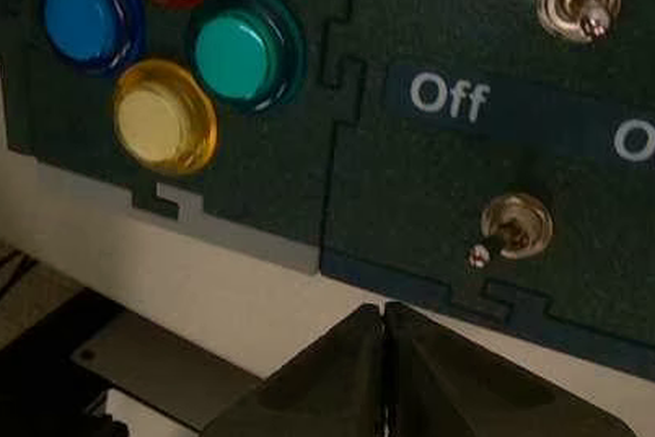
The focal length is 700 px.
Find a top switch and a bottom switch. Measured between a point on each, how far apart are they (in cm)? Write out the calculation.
Top switch: at (584, 0), depth ≈ 14.4 cm
Bottom switch: at (515, 230), depth ≈ 16.6 cm
Difference in the image plane ≈ 4.9 cm
Depth difference = 16.6 − 14.4 = 2.2 cm
Distance = √(difference in the image plane² + depth difference²) = √(4.9² + 2.2²) = 5.4 cm
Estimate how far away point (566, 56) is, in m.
0.151
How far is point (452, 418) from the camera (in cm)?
8.7
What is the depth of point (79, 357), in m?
0.499
